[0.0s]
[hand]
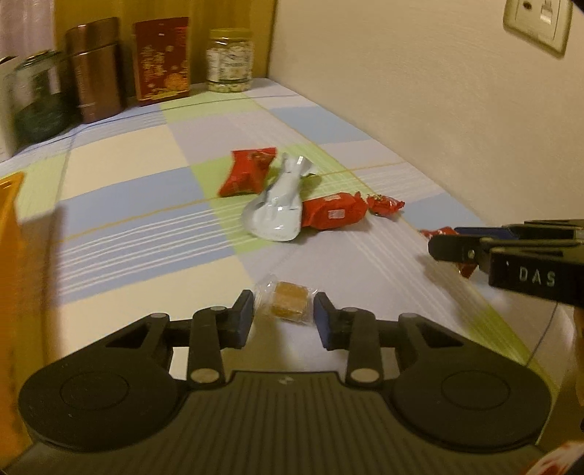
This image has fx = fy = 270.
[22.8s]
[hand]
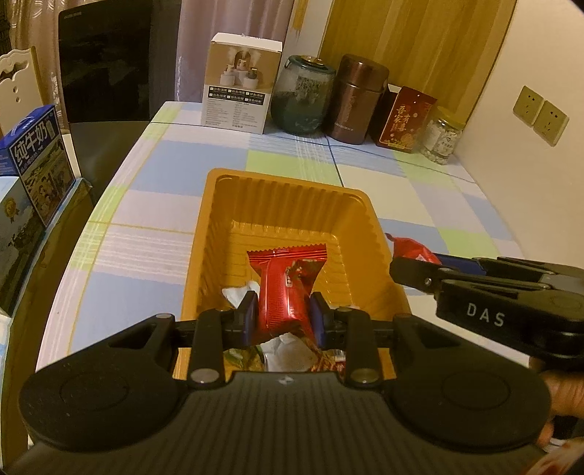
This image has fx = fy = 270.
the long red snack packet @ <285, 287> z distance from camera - 14.6 cm
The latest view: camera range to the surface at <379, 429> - 4.3 cm
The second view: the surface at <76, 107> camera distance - 56.4 cm
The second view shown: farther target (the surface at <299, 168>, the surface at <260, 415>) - the surface at <299, 168>
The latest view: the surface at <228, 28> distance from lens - 106.6 cm
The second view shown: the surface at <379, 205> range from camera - 46.9 cm
